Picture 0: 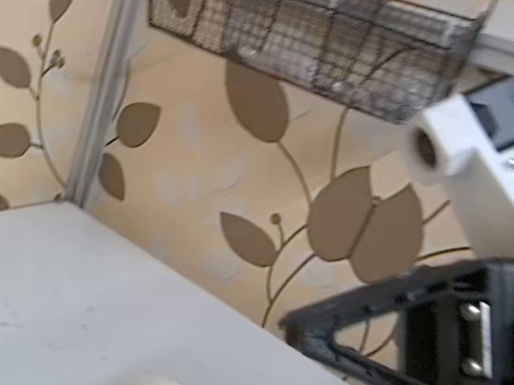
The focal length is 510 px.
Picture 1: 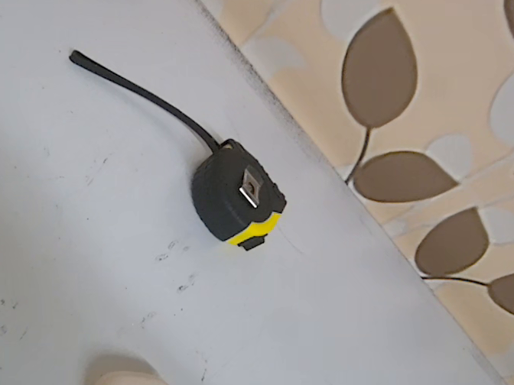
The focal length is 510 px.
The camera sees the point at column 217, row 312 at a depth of 36.1 centimetres.
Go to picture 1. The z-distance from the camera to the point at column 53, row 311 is 26.0 centimetres.
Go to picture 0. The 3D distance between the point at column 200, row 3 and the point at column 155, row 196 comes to 29.2 centimetres.
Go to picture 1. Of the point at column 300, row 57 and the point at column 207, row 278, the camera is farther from the point at column 300, row 57.
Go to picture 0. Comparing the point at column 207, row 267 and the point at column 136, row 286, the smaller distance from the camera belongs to the point at column 136, row 286.
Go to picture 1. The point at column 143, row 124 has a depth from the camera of 38.3 centimetres.
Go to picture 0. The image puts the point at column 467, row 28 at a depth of 63.8 centimetres.
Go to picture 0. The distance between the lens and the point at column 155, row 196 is 85.4 centimetres.
